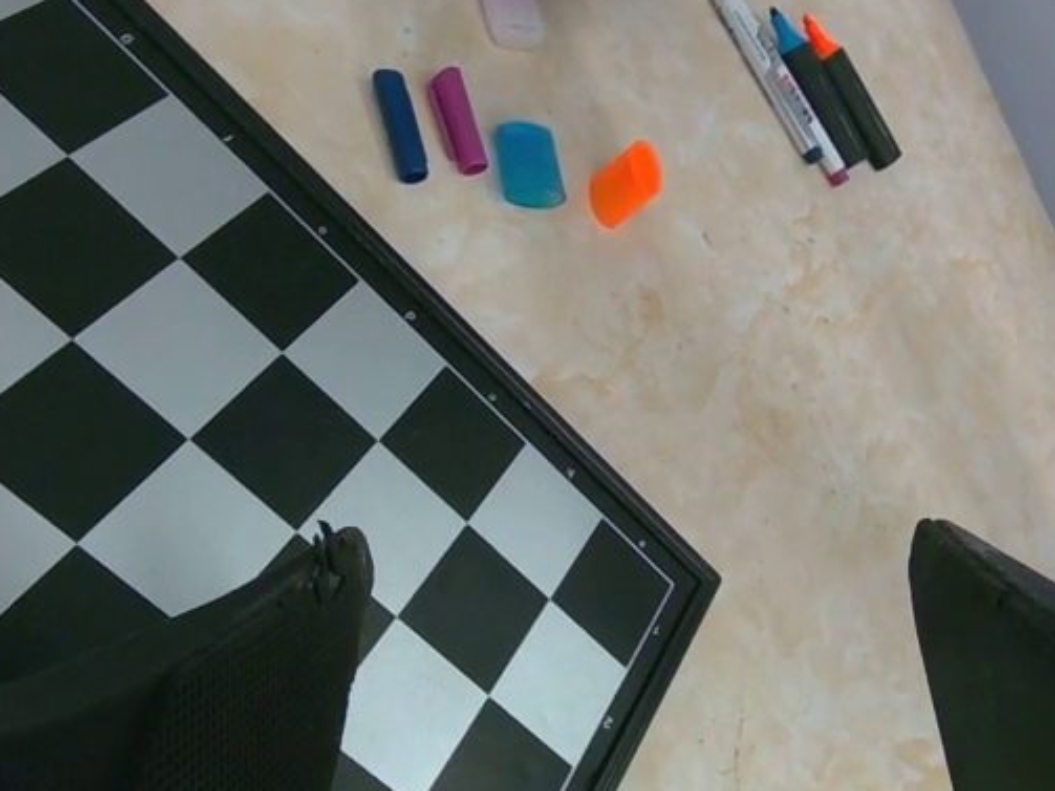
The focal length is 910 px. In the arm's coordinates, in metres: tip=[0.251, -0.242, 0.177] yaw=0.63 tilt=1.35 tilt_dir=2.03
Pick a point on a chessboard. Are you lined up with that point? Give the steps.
Chessboard: pixel (110, 364)
Where the gripper would land, going straight down: (366, 654)
Offset right in the image ≈ -0.075 m
Offset up in the image ≈ 0.061 m
Image right, in the arm's axes = (cos(yaw), sin(yaw)) = (cos(0.63), sin(0.63)) = (0.808, 0.589)
Image up, in the arm's axes = (-sin(yaw), cos(yaw)) = (-0.589, 0.808)
Move = offset right * image right + offset up * image up = -0.075 * (0.808, 0.589) + 0.061 * (-0.589, 0.808) = (-0.097, 0.005) m
New position = tip + move = (0.251, -0.242) + (-0.097, 0.005) = (0.154, -0.237) m
Length of the move = sqrt((-0.097)^2 + 0.005^2) = 0.097 m
Lined up (within 0.02 m)? 0.097 >= 0.02, so no
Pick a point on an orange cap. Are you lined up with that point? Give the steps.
Orange cap: pixel (628, 183)
Where the gripper would land, going straight down: (366, 654)
Offset right in the image ≈ 0.087 m
Offset up in the image ≈ 0.203 m
Image right, in the arm's axes = (cos(yaw), sin(yaw)) = (cos(0.63), sin(0.63)) = (0.808, 0.589)
Image up, in the arm's axes = (-sin(yaw), cos(yaw)) = (-0.589, 0.808)
Move = offset right * image right + offset up * image up = 0.087 * (0.808, 0.589) + 0.203 * (-0.589, 0.808) = (-0.049, 0.215) m
New position = tip + move = (0.251, -0.242) + (-0.049, 0.215) = (0.202, -0.027) m
Length of the move = sqrt((-0.049)^2 + 0.215^2) = 0.221 m
Lined up (within 0.02 m)? 0.221 >= 0.02, so no
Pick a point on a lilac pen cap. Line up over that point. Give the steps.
Lilac pen cap: pixel (462, 137)
Where the gripper would land, going straight down: (366, 654)
Offset right in the image ≈ 0.019 m
Offset up in the image ≈ 0.201 m
Image right, in the arm's axes = (cos(yaw), sin(yaw)) = (cos(0.63), sin(0.63)) = (0.808, 0.589)
Image up, in the arm's axes = (-sin(yaw), cos(yaw)) = (-0.589, 0.808)
Move = offset right * image right + offset up * image up = 0.019 * (0.808, 0.589) + 0.201 * (-0.589, 0.808) = (-0.103, 0.174) m
New position = tip + move = (0.251, -0.242) + (-0.103, 0.174) = (0.148, -0.068) m
Length of the move = sqrt((-0.103)^2 + 0.174^2) = 0.202 m
Lined up already (within 0.02 m)? 0.202 >= 0.02, so no
